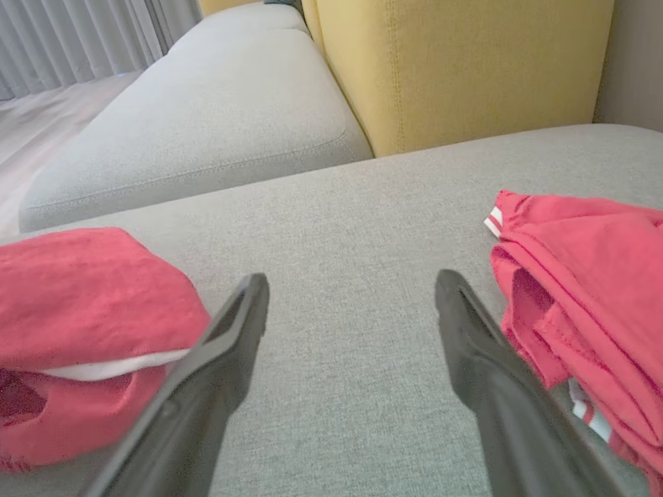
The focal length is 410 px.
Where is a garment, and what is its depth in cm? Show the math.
Position in the image: (44, 286)
Edges: (7, 470), (9, 244)
Size in the image = sqrt((9 - 7)^2 + (470 - 244)^2) = 226 px
Actual size ≈ 10.7 cm
Depth = focal length * actual size / size in the image = 410 * 10.7 / 226 = 19.4 cm
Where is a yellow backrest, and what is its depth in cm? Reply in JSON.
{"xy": [464, 25], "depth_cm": 48.1}
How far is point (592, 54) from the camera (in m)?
0.527
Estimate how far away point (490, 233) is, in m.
0.298
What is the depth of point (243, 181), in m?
0.612
